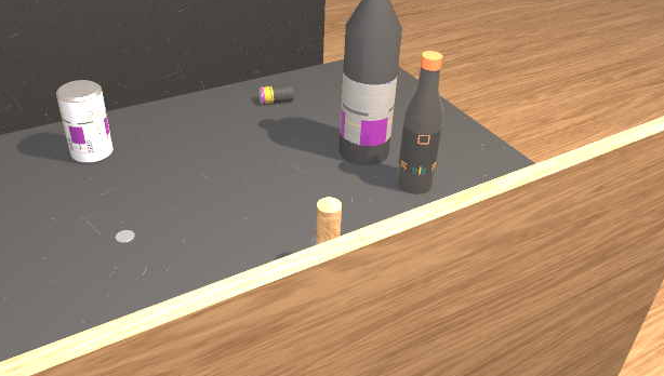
If I'm looking through this camera, how far away is the battery located at [276, 94]?
122.5 centimeters
Range to the can located at [84, 121]?
101.6 centimeters
The cylinder located at [328, 219] and the bottle located at [370, 76]: which is further from the camera?
the bottle
